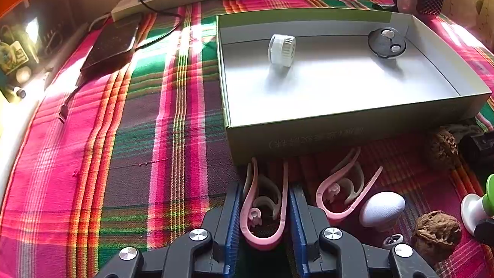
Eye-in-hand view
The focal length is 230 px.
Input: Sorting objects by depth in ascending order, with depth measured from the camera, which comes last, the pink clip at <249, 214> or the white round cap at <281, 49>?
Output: The white round cap
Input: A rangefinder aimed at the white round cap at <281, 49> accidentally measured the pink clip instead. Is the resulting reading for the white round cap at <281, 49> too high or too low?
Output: Too low
